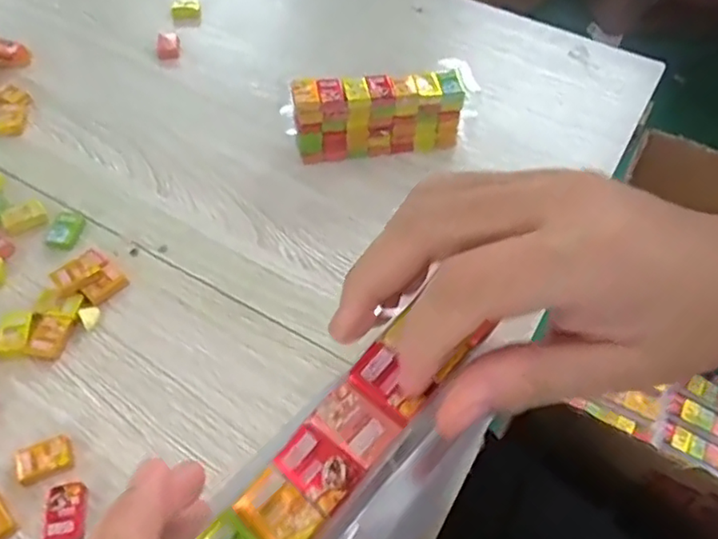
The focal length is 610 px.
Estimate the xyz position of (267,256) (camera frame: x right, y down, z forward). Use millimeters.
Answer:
(-61, -9, 405)

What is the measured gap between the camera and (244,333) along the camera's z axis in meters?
0.368

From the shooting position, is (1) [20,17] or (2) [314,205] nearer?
(2) [314,205]

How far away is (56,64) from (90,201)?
0.178 m

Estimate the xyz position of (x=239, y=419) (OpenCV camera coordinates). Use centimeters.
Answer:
(-6.6, 8.2, 33.6)

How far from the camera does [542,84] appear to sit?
53.8 cm

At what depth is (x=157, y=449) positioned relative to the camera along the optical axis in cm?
32.4

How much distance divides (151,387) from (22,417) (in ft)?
0.225

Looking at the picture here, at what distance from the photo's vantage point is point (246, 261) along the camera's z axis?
15.81 inches

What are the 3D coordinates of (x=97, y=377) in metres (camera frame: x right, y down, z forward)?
(-0.150, 0.062, 0.349)

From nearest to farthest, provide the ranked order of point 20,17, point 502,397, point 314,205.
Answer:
1. point 502,397
2. point 314,205
3. point 20,17

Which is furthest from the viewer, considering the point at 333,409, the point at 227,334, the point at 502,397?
the point at 227,334

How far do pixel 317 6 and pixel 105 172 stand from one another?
0.277 metres

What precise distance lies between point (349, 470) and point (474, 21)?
1.715ft

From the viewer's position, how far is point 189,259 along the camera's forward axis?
1.316 ft

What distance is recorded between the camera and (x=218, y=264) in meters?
0.400

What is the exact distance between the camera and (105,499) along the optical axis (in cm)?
30.8

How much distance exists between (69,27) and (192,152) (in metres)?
0.217

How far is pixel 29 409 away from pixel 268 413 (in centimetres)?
13.1

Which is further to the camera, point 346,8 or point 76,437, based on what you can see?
point 346,8

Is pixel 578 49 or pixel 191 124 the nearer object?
pixel 191 124

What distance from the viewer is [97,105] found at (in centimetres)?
49.3

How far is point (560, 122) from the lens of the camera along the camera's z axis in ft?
1.675
